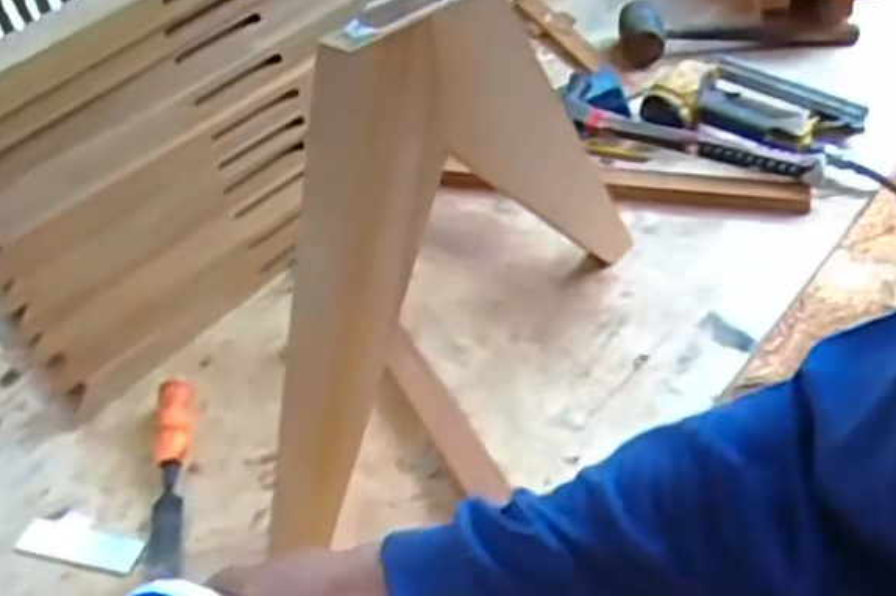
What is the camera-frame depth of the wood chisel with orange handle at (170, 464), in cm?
80.1
